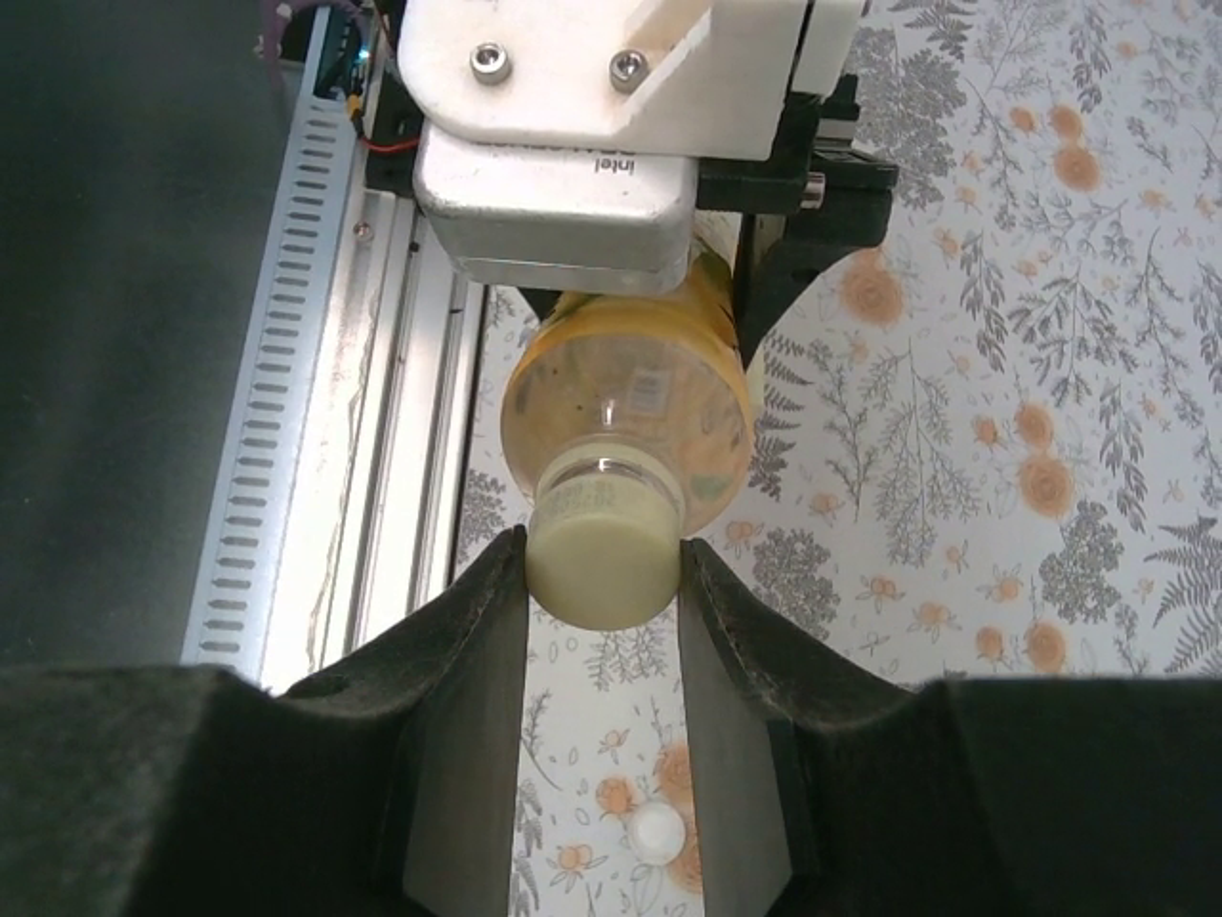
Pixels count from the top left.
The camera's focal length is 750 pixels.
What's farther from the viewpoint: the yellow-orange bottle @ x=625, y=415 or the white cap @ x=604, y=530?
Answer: the yellow-orange bottle
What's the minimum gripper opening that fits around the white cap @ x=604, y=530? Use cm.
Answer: 2.8 cm
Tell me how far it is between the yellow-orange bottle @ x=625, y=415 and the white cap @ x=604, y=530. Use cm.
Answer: 4.3 cm
